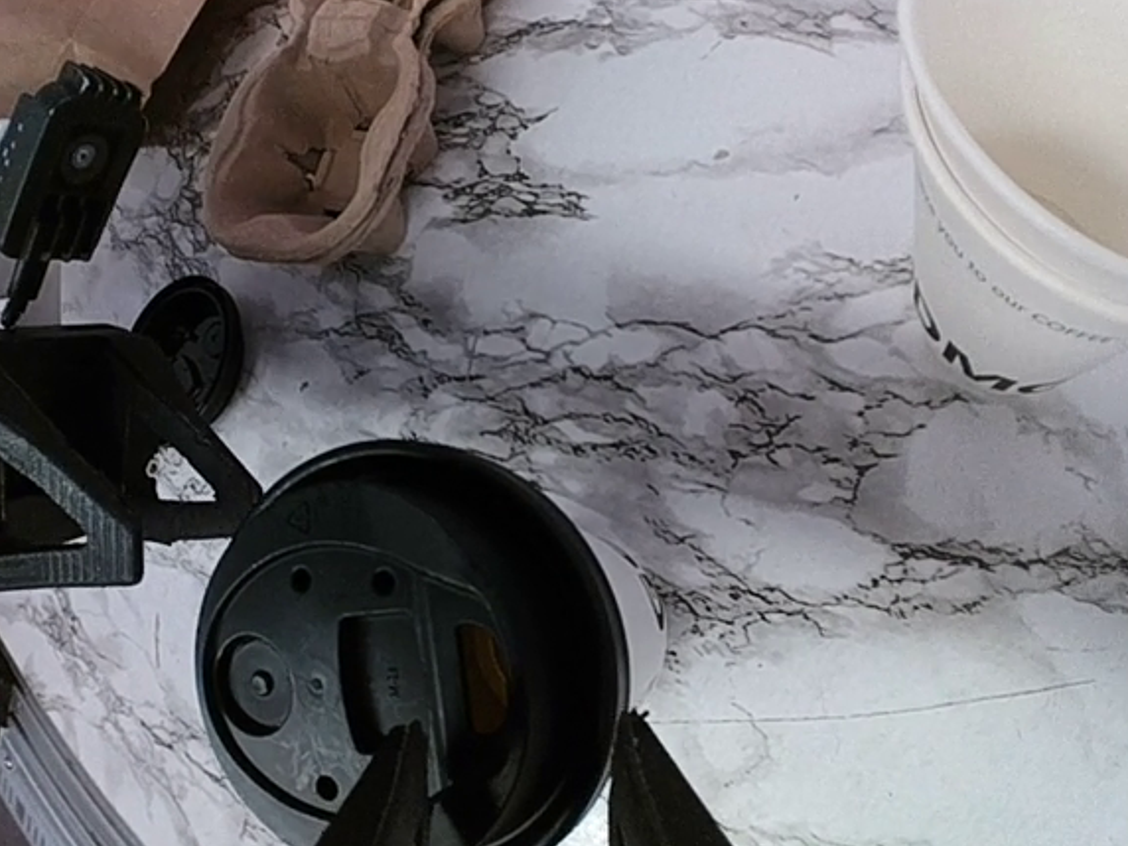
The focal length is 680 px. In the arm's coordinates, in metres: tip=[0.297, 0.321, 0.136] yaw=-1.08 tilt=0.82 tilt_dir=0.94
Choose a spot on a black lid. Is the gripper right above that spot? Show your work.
Black lid: pixel (192, 318)
Spot straight below the gripper: (520, 753)
Gap right in the image: about -0.239 m
Gap up in the image: about 0.161 m
Image right, in the arm's axes = (cos(yaw), sin(yaw)) = (cos(-1.08), sin(-1.08)) = (0.471, -0.882)
Image up, in the arm's axes = (-sin(yaw), cos(yaw)) = (0.882, 0.471)
Move = gap right * image right + gap up * image up = -0.239 * (0.471, -0.882) + 0.161 * (0.882, 0.471) = (0.029, 0.287) m
Target = tip + move = (0.297, 0.321) + (0.029, 0.287) = (0.326, 0.608) m
Distance to move = sqrt(0.029^2 + 0.287^2) = 0.288 m
Lined up (within 0.02 m)? 0.288 >= 0.02, so no
